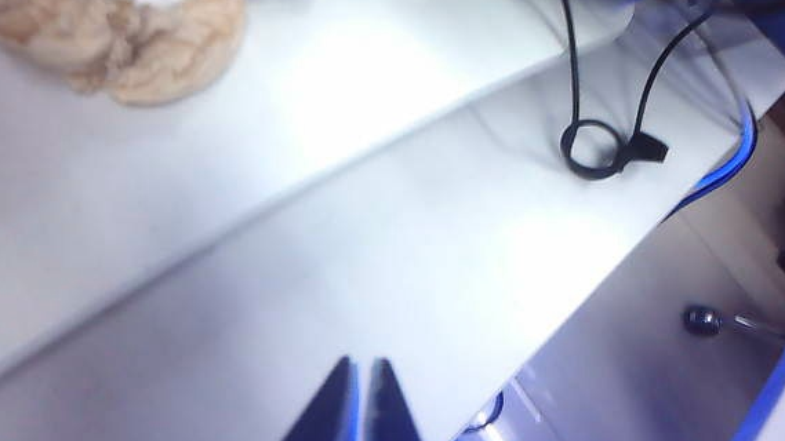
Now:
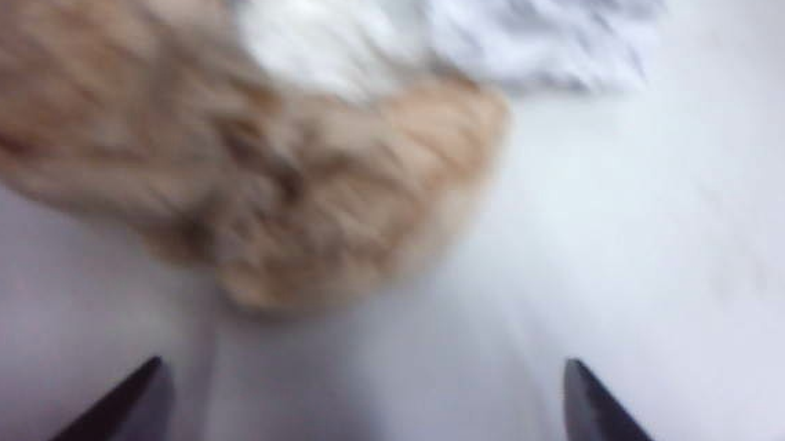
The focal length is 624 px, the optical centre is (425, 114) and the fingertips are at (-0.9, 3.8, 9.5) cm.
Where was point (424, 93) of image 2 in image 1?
out of view
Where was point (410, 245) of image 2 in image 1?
[202, 71]
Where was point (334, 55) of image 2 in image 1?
out of view
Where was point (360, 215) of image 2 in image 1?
[174, 58]
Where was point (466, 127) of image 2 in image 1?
[224, 13]
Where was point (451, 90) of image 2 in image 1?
out of view
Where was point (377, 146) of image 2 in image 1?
[178, 26]
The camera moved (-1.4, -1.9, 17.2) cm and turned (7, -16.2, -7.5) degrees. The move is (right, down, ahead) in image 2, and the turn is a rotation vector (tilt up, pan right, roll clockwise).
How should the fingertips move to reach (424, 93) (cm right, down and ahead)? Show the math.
In image 1: out of view, so can't triangulate
Estimated depth ≈ 14.4 cm
Right of the camera = (x − centre x) × depth / focal length = (424 − 425) × 14.4 / 624 = 0.0 cm
Down from the camera = (y − centre y) × depth / focal length = (93 − 114) × 14.4 / 624 = -0.5 cm
From the fingertips = (right, down, depth) − fingertips = (0.0, -0.5, 14.4) − (-0.9, 3.8, 9.5) = (0.9, -4.3, 4.9) cm
If I closed now, would that point be between the fingertips? no
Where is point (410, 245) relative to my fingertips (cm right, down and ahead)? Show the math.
In image 1: (202, 71)
Lens distortion: small
With the camera's turn undone = (202, 71) rotated by (-7, 16.2, 7.5) degrees = (389, 132)
Disparity in y = 132 − 245 = -113 px
Pixels from centre = 132 − 114 = 18 px
Depth = (focal length × move down − pixels from centre × move ahead) / disparity = (624 × (-1.9) − 18 × 17.2) / (-113) = (-1185.6 − 309.6) / (-113) = -1495.2 / (-113) = 13.2 cm
Right of the camera = (x − centre x) × depth / focal length = (410 − 425) × 13.2 / 624 = -0.3 cm
Down from the camera = (y − centre y) × depth / focal length = (245 − 114) × 13.2 / 624 = 2.8 cm
From the fingertips = (right, down, depth) − fingertips = (-0.3, 2.8, 13.2) − (-0.9, 3.8, 9.5) = (0.6, -1.0, 3.7) cm
If I closed now, would that point be between the fingertips? no
